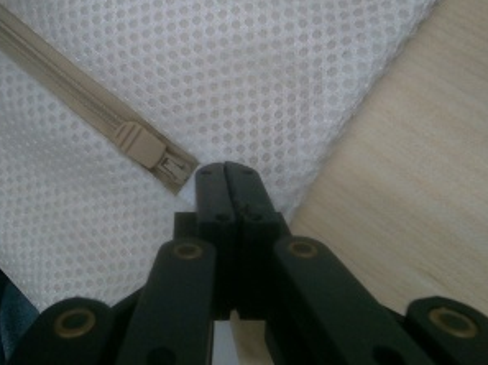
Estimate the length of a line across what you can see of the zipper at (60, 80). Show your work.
Actual size ≈ 1.2 cm
Edges: (53, 90), (73, 65)
Size in the image = √((73 - 53)² + (90 - 65)²) = 32 px
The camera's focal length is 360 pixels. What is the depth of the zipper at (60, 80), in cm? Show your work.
Distance from the camera = focal length · actual size / size in the image = 360 · 1.2 / 32 = 13.5 cm
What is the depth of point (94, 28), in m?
0.13
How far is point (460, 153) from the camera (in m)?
0.10
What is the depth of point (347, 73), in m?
0.11
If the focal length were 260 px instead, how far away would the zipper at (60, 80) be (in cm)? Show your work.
Distance from the camera = focal length · actual size / size in the image = 260 · 1.2 / 32 = 9.8 cm
